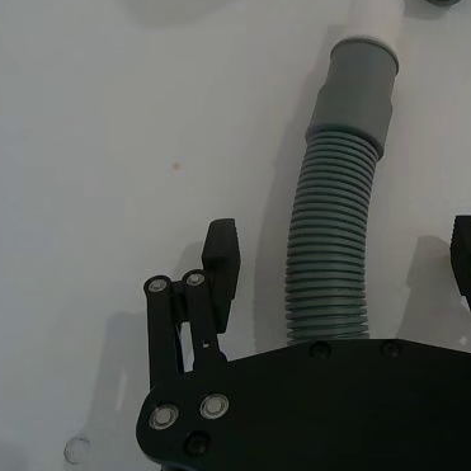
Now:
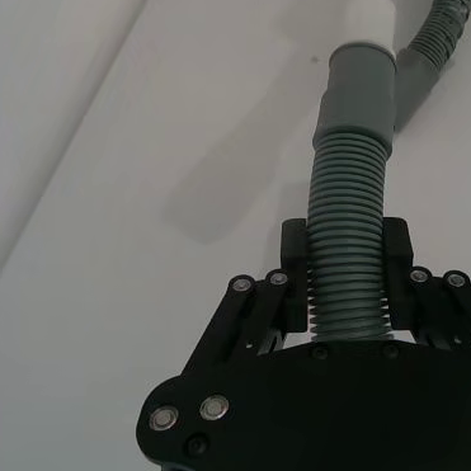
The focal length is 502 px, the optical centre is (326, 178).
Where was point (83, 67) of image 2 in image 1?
out of view
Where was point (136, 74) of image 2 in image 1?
out of view
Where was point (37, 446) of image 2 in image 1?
out of view
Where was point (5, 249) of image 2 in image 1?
out of view
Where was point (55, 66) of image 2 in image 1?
out of view
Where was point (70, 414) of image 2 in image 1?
out of view
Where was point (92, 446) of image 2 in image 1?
out of view
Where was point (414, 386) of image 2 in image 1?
on the gripper
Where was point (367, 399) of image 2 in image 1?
on the gripper
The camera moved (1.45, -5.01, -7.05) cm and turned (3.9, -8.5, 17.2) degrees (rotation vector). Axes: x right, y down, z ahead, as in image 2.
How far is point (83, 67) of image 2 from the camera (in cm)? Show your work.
Match in image 1: out of view, so can't triangulate
Estimated depth ≈ 36.7 cm
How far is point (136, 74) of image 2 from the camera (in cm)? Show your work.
Match in image 1: out of view, so can't triangulate
Estimated depth ≈ 35.1 cm
